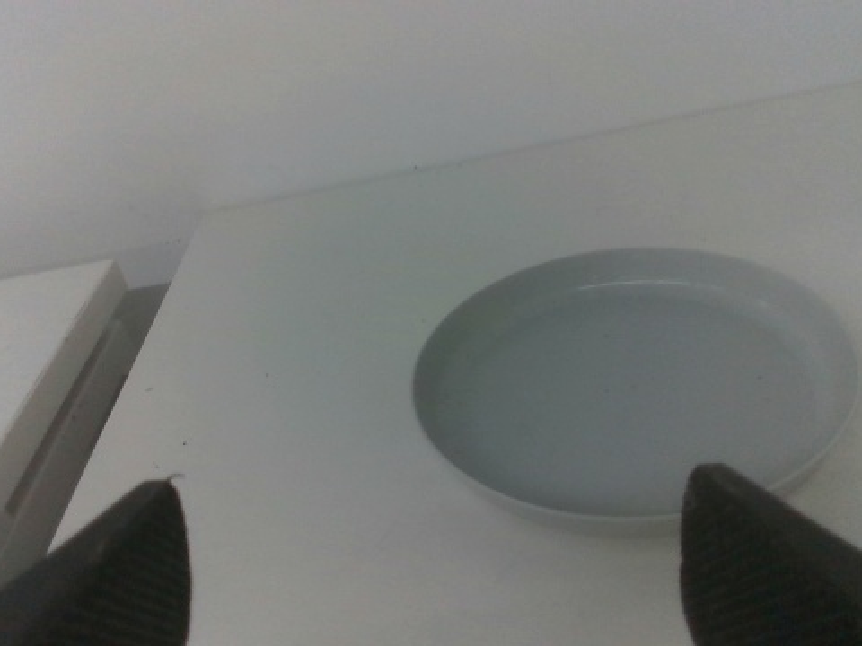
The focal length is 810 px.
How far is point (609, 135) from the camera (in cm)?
60.1
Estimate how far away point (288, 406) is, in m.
0.413
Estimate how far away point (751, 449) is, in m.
0.322
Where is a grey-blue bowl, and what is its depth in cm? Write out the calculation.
Position in the image: (638, 384)
Opposite edges: (413, 383), (855, 383)
Span in pixels = 855 - 413 = 442 px
Real span: about 18.5 cm
Depth = focal length * real span / span in pixels = 810 * 18.5 / 442 = 33.9 cm
